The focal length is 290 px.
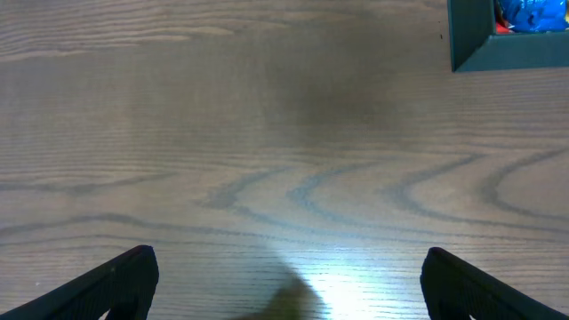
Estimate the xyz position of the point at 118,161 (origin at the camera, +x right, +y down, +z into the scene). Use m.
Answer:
(-0.221, 0.001, 0.378)

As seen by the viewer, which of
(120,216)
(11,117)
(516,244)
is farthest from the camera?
(11,117)

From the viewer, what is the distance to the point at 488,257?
304mm

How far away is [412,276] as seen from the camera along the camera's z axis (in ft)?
1.03

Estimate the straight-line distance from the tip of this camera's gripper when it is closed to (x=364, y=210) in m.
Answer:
0.25

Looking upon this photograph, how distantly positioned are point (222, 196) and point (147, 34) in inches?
9.85

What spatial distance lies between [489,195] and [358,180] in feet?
0.46

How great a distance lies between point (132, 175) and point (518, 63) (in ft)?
1.54

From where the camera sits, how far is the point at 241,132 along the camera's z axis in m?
0.36

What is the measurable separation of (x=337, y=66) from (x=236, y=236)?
0.24 meters

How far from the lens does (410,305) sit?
310mm

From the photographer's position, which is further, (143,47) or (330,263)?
(143,47)

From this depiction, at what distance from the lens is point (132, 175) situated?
37.3 centimetres

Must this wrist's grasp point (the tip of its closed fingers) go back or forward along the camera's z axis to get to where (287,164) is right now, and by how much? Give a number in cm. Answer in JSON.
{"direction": "forward", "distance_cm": 25.1}

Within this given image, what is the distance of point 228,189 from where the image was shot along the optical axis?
0.35 m

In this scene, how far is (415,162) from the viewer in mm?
326

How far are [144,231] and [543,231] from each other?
45.3 centimetres

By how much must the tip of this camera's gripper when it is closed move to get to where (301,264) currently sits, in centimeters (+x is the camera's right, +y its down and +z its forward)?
(1.9, 8.5, 23.5)

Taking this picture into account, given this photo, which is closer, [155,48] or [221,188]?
[221,188]

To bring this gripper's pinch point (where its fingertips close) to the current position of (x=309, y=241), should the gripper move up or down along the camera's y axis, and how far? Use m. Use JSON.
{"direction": "down", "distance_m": 0.059}

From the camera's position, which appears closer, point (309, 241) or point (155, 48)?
point (309, 241)

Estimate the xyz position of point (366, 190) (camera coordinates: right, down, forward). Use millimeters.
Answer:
(92, 34, 330)

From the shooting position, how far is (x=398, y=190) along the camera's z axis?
1.067 feet

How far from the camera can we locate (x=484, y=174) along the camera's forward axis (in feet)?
1.03

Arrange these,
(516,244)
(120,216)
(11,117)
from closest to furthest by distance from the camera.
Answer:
(516,244)
(120,216)
(11,117)

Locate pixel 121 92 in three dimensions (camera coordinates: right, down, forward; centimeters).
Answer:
(-22.4, -9.2, 39.0)

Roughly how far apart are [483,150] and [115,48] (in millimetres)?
487
